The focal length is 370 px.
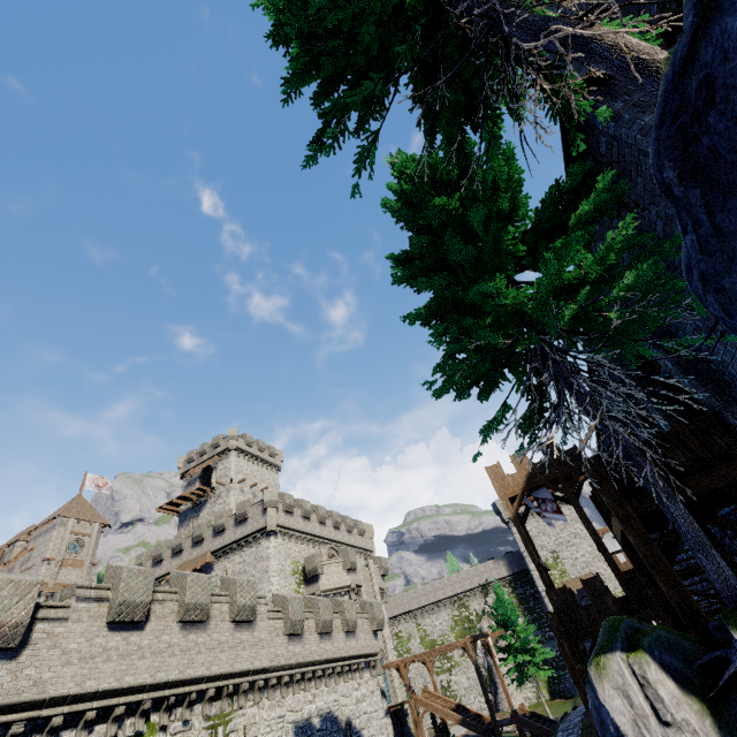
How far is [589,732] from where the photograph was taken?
17438 millimetres

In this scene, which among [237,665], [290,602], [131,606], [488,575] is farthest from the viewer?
[488,575]

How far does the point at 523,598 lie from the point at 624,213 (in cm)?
5875

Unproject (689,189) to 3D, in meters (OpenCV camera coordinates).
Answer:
(1.93, -1.08, 2.21)

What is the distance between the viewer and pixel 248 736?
53.7 ft

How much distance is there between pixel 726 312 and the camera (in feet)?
7.80

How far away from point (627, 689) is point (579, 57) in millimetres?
7400

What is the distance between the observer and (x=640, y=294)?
6.13 meters

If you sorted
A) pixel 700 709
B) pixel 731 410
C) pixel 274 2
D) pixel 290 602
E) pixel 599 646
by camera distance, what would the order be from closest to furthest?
pixel 274 2, pixel 700 709, pixel 599 646, pixel 731 410, pixel 290 602

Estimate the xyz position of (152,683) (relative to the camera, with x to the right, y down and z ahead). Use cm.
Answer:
(-811, 1183, 1384)

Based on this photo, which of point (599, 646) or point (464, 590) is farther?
point (464, 590)

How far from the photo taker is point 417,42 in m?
5.19

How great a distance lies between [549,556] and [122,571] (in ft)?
173

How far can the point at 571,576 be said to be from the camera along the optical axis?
158 feet

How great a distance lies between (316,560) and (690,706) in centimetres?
3534

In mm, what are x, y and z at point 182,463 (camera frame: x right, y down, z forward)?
(-28057, 14333, 55594)

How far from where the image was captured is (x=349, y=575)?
36094 mm

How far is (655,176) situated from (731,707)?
20.2 ft

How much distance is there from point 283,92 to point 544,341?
614 centimetres

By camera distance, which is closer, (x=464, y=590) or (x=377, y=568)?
(x=377, y=568)

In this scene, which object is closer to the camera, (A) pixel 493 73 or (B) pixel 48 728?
(A) pixel 493 73

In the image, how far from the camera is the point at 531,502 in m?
24.7

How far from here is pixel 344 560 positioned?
3666 cm
